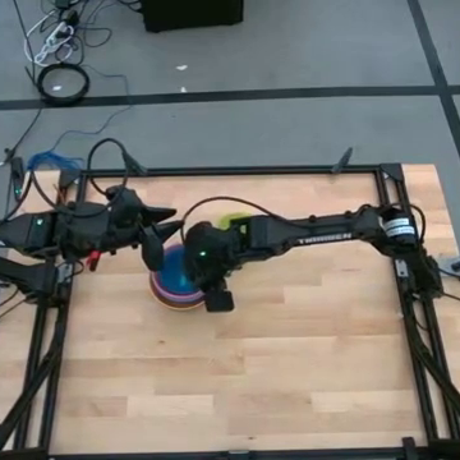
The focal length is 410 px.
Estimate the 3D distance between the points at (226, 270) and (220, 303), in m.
0.07
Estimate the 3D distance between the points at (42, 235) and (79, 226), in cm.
9.4
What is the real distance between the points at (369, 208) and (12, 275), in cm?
73.0
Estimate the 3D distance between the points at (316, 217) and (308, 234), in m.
0.03
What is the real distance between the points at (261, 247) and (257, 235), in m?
0.02
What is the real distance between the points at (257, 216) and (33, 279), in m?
0.53
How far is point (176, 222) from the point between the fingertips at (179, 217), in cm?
2.8
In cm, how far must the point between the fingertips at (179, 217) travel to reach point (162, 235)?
5.6
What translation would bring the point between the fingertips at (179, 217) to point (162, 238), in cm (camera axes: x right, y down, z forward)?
-2.7, 3.9, -3.5
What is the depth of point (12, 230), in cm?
67.3
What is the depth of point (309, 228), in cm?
70.7
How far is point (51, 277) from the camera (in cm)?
92.0
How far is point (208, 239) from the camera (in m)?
0.73
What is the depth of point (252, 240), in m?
0.72
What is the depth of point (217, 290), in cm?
82.8
